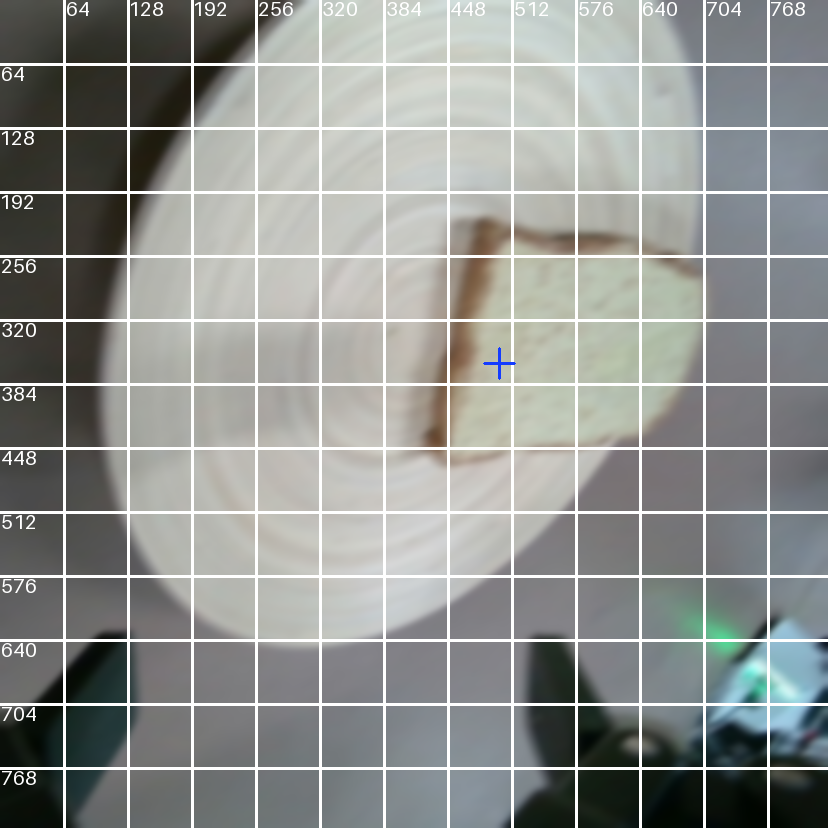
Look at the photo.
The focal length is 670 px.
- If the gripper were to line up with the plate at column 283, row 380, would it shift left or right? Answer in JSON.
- {"answer": "left"}
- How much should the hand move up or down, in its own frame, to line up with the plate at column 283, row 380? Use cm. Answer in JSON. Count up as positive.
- {"up_cm": 6.9}
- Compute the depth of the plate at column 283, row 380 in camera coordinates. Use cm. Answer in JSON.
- {"answer_cm": 26.7}
